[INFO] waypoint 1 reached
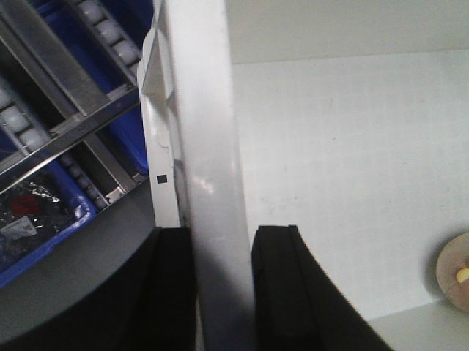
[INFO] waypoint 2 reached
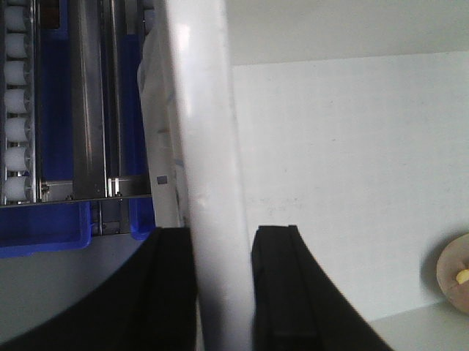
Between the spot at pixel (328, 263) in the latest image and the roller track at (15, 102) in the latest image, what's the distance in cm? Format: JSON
{"answer_cm": 37.9}
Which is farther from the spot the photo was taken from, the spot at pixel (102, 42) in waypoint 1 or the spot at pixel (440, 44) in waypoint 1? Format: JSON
{"answer": "spot at pixel (102, 42) in waypoint 1"}
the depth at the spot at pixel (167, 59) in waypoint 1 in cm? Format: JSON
{"answer_cm": 9.9}
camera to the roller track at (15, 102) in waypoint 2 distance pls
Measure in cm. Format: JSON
{"answer_cm": 41.4}
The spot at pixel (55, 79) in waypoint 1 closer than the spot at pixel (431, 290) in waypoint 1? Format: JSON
{"answer": false}
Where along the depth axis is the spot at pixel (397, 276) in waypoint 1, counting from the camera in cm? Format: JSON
{"answer_cm": 35.9}
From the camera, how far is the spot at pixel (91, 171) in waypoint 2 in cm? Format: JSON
{"answer_cm": 40.3}
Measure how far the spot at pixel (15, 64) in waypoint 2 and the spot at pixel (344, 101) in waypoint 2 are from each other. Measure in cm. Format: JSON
{"answer_cm": 37.0}
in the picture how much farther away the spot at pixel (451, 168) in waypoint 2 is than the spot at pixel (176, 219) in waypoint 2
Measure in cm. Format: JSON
{"answer_cm": 18.4}
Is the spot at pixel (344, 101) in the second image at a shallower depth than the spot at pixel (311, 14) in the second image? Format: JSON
{"answer": false}
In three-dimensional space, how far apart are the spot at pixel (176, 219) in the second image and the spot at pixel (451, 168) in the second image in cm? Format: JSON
{"answer_cm": 32.3}
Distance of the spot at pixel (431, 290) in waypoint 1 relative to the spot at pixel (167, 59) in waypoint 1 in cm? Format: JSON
{"answer_cm": 38.1}
